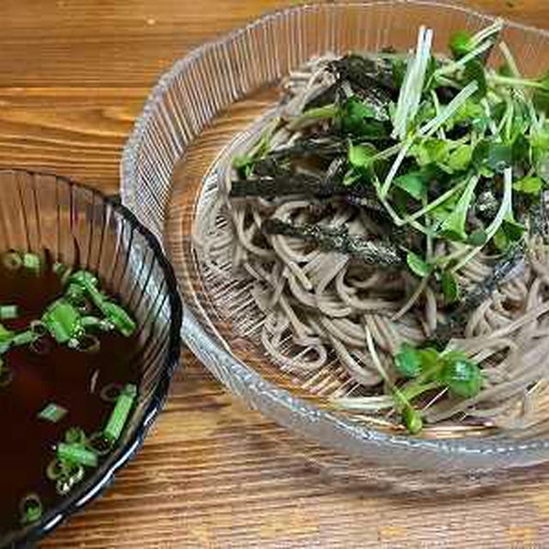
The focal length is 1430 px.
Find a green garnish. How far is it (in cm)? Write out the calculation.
Pixel: (432, 378)
Edge pixels: (394, 394), (474, 364)
Size in the image = sqrt((474 - 394)^2 + (394 - 364)^2) = 85 px
Real size: about 2.8 cm
Distance from the camera = focal length * real size / size in the image = 1430 * 2.8 / 85 = 47.1 cm
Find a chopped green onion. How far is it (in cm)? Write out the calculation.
Pixel: (120, 413)
Edge pixels: (110, 438), (132, 385)
Size in the image = sqrt((132 - 110)^2 + (438 - 385)^2) = 57 px
Real size: about 1.8 cm
Distance from the camera = focal length * real size / size in the image = 1430 * 1.8 / 57 = 45.2 cm
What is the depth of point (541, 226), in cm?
49.5
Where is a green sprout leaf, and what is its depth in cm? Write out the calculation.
Pixel: (460, 214)
Edge pixels: (450, 239), (474, 177)
Size in the image = sqrt((474 - 450)^2 + (239 - 177)^2) = 66 px
Real size: about 2.2 cm
Distance from the camera = focal length * real size / size in the image = 1430 * 2.2 / 66 = 47.7 cm
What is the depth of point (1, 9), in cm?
62.6
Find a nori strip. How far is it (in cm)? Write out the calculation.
Pixel: (294, 184)
Edge pixels: (232, 181), (373, 191)
Size in the image = sqrt((373 - 232)^2 + (191 - 181)^2) = 141 px
Real size: about 4.9 cm
Distance from the camera = focal length * real size / size in the image = 1430 * 4.9 / 141 = 49.7 cm
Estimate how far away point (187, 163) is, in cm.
54.7
